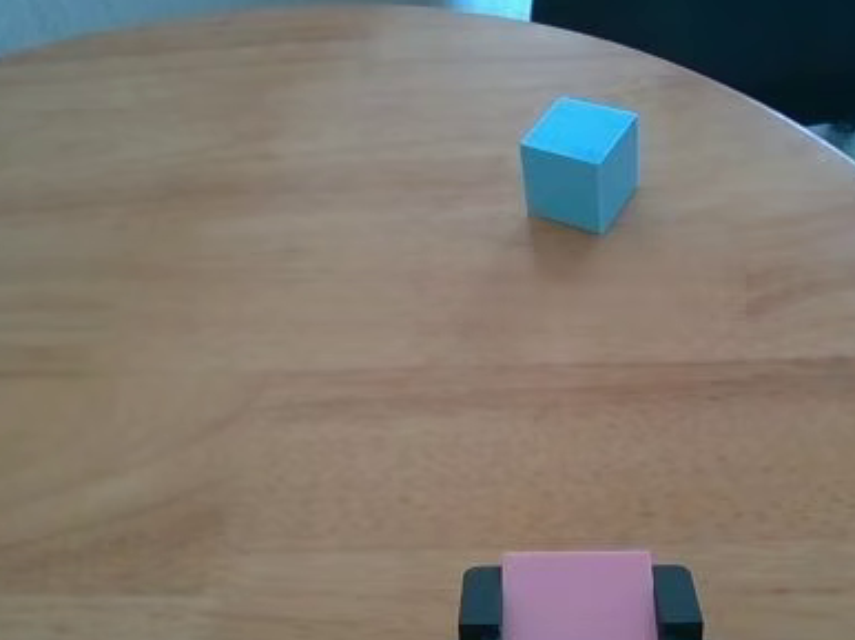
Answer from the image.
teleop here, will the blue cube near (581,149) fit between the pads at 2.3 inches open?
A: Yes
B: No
A: Yes

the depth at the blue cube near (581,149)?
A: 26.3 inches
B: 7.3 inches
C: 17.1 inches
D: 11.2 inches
D: 11.2 inches

